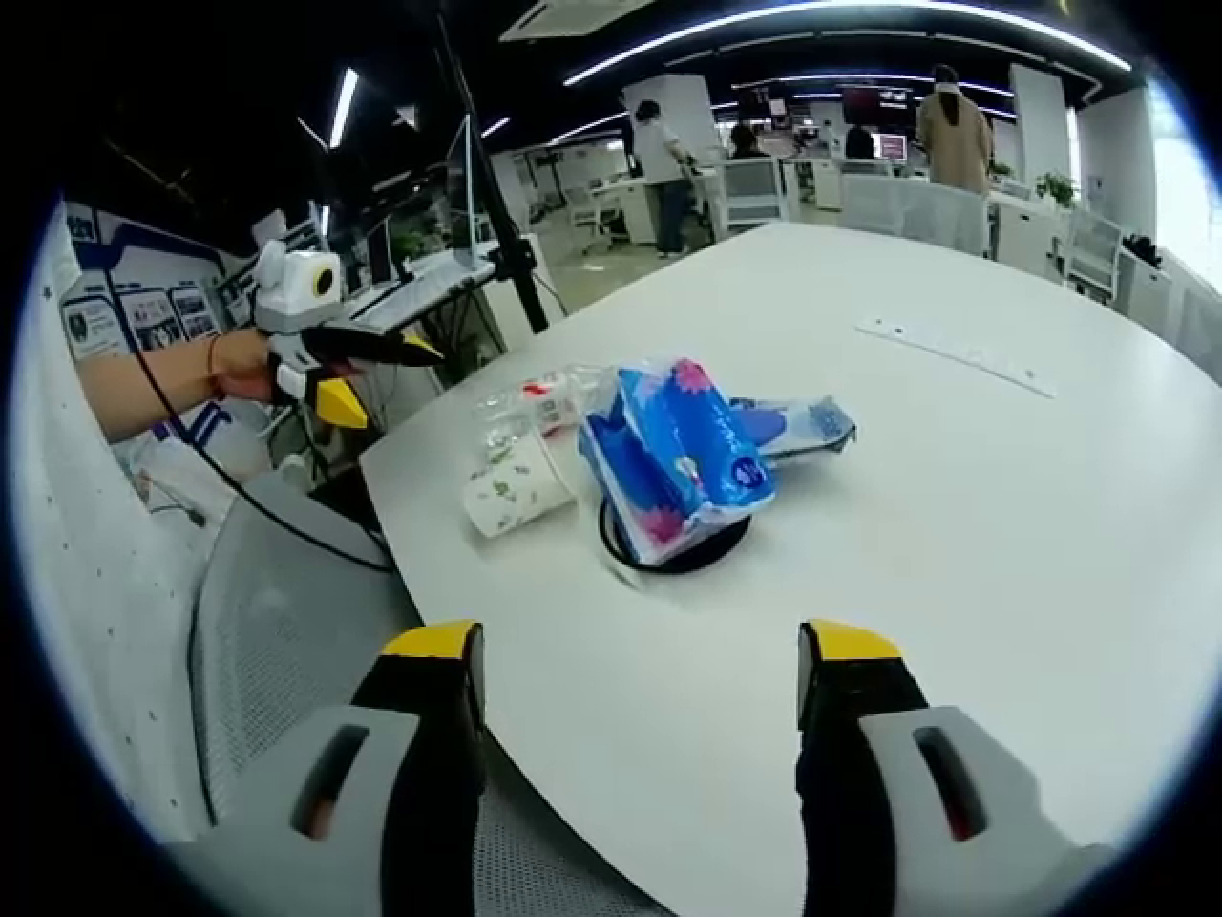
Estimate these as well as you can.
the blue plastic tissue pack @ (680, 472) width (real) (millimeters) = 111
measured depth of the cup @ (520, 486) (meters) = 0.30
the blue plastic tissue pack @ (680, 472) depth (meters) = 0.26
